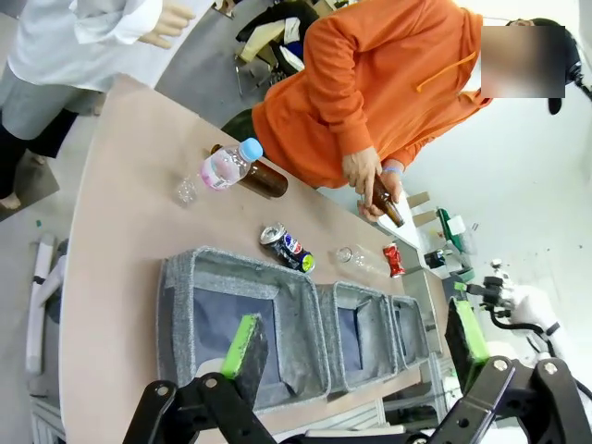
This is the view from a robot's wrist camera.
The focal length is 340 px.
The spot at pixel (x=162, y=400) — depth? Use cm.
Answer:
8.7 cm.
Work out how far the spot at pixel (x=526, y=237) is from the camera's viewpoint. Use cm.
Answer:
288.5 cm.
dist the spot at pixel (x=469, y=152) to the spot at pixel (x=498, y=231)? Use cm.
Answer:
88.6 cm.
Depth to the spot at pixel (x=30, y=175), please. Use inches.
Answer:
41.6 in.
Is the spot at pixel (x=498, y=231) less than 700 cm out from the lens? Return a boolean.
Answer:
True
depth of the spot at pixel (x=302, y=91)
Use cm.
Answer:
78.1 cm.
